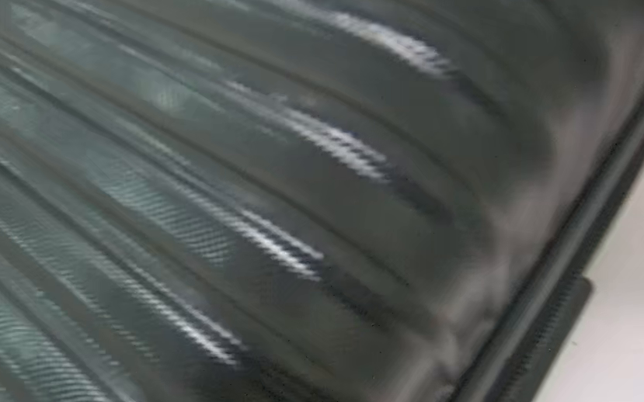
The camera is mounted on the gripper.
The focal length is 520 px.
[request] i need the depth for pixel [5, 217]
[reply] roughly 113 mm
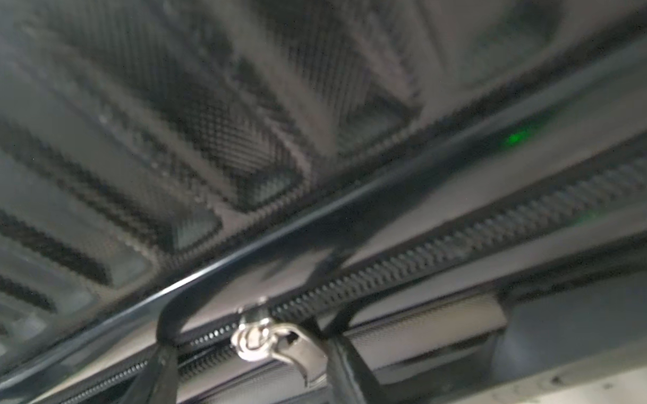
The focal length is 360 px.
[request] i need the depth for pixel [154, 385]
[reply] roughly 75 mm
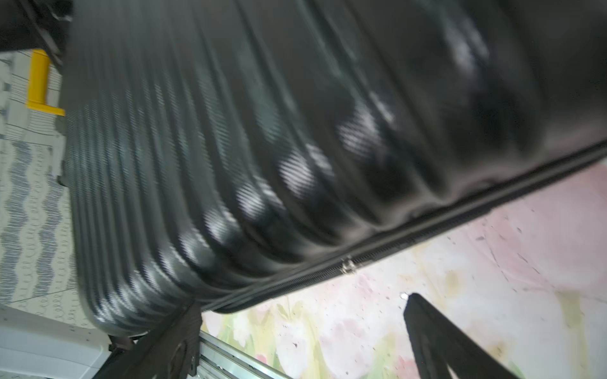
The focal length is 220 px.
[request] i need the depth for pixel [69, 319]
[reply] roughly 567 mm
